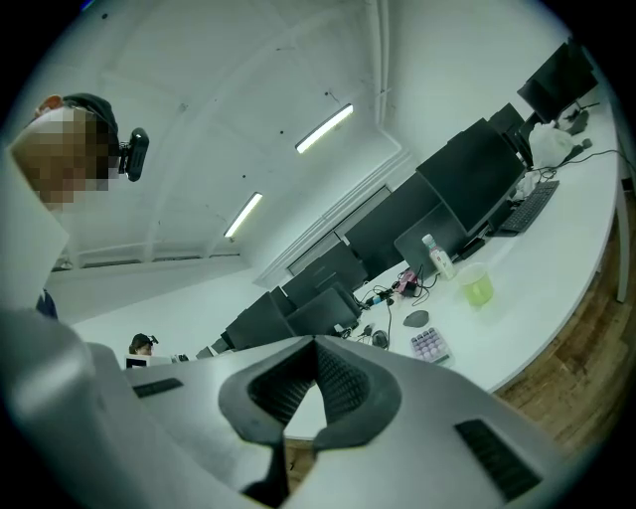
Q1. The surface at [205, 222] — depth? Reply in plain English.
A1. The camera is 2.76 m from the surface at [205, 222].

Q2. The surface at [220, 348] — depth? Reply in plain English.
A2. The camera is 1.49 m from the surface at [220, 348].

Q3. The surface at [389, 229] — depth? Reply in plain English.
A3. The camera is 0.83 m from the surface at [389, 229].

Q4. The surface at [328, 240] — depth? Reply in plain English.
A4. The camera is 3.86 m from the surface at [328, 240].

